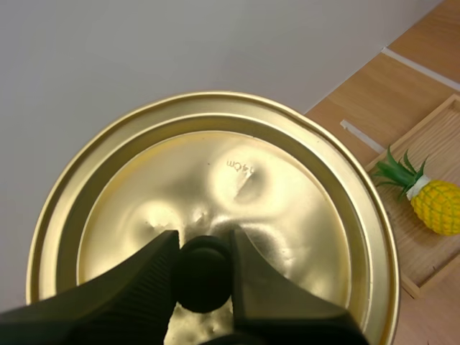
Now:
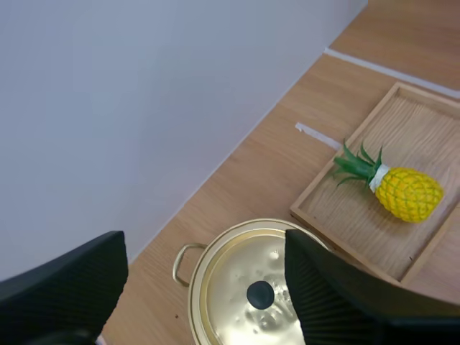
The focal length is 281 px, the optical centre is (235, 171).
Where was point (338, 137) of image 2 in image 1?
[382, 141]
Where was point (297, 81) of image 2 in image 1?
[349, 78]
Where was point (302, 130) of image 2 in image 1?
[346, 128]
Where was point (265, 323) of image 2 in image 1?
hidden
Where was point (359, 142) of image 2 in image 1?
[402, 149]
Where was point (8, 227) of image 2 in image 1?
hidden
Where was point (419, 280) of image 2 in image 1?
[438, 289]
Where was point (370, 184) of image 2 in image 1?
[407, 192]
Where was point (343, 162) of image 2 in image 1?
[384, 166]
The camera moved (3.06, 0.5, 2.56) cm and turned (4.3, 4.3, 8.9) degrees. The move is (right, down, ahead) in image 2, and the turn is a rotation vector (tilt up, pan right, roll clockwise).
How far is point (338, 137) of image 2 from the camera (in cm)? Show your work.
Same point in image 1: (382, 141)
Lens distortion: small
With the camera's turn undone = (382, 141) rotated by (-4.3, -4.3, -8.9) degrees = (351, 143)
Disparity in x = 351 - 338 = 13 px
Pixels from centre = 351 - 235 = 116 px
Depth = (focal length * move right - pixels from centre * move ahead) / disparity = (281 * 3.06 - 116 * 2.56) / 13 = (859.86 - 296.96) / 13 = 562.9 / 13 = 43.3 cm
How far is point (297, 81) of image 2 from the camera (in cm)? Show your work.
Same point in image 1: (349, 78)
Lens distortion: small
With the camera's turn undone = (349, 78) rotated by (-4.3, -4.3, -8.9) degrees = (310, 89)
Disparity in x = 310 - 297 = 13 px
Pixels from centre = 310 - 235 = 75 px
Depth = (focal length * move right - pixels from centre * move ahead) / disparity = (281 * 3.06 - 75 * 2.56) / 13 = (859.86 - 192) / 13 = 667.86 / 13 = 51.4 cm
